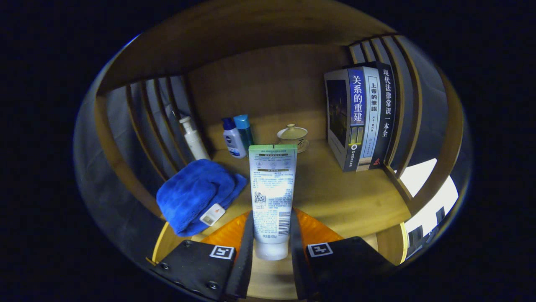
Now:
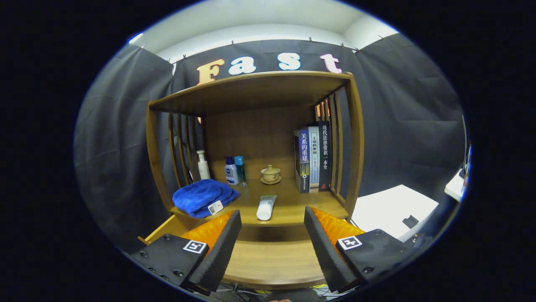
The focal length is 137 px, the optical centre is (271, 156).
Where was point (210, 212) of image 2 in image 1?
[206, 223]
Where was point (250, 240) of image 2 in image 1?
hidden
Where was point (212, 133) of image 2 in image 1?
[199, 90]
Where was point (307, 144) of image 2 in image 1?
[363, 95]
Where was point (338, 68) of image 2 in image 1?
out of view
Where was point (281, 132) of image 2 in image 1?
[303, 75]
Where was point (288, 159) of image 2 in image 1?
[316, 113]
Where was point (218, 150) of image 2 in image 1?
[212, 110]
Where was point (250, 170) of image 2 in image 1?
[261, 133]
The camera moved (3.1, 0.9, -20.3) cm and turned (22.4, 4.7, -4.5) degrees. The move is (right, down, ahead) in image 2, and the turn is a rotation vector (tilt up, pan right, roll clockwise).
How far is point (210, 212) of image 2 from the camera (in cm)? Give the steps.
Same point in image 1: (206, 223)
Lens distortion: too large to triangulate
Depth by eye ~ 32.1 cm
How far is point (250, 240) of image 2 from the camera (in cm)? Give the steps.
Same point in image 1: hidden, so can't triangulate
Depth by eye ~ 33.9 cm
